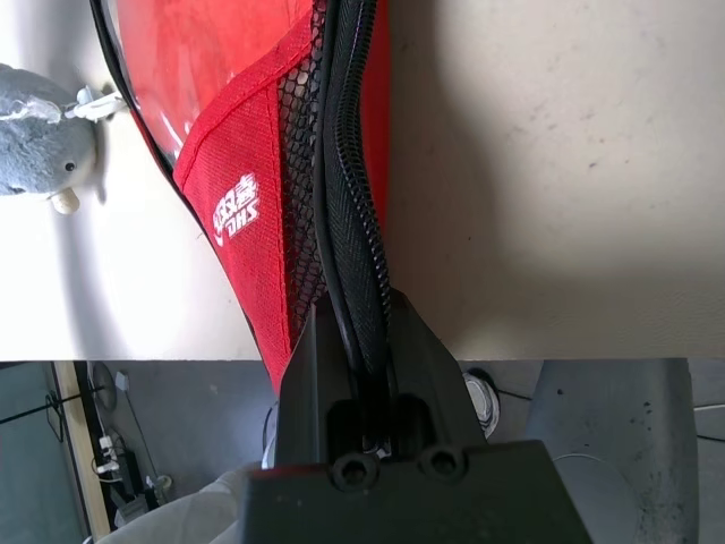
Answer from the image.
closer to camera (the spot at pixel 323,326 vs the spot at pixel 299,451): spot at pixel 299,451
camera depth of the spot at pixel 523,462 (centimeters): 6.4
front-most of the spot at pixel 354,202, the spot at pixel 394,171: spot at pixel 354,202
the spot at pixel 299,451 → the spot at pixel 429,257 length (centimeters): 9.3
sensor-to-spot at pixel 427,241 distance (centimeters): 15.2
